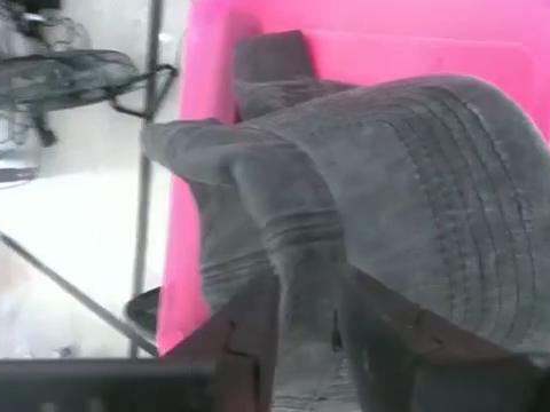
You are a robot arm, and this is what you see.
Input: Distance between the point at 14,193 and the bin @ 416,46 please
Use metres.
Output: 2.80 m
Input: In the actual world, the point at 69,36 is how far from the point at 185,165 in metres?
Output: 2.06 m
Input: Depth to the point at 542,86, please. Use metres.
Output: 0.18 m
